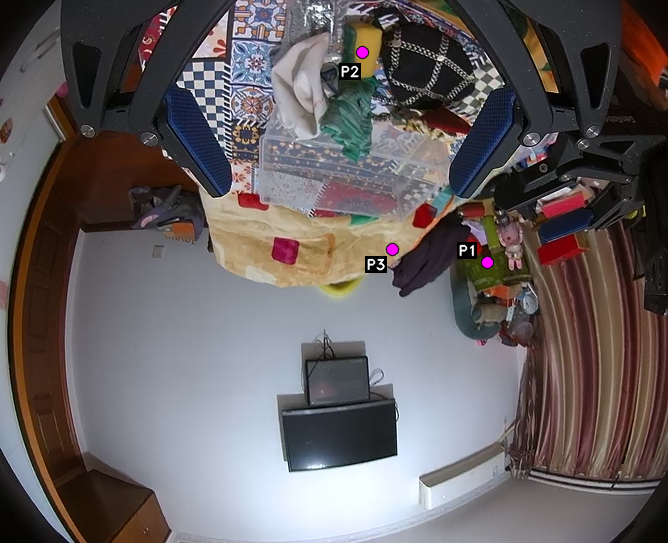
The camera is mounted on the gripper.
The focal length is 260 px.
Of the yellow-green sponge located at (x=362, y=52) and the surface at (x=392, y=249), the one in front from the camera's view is the yellow-green sponge located at (x=362, y=52).
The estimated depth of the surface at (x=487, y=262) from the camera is 1.576 m.
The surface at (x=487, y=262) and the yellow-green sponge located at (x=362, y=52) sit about 1.709 m from each other.
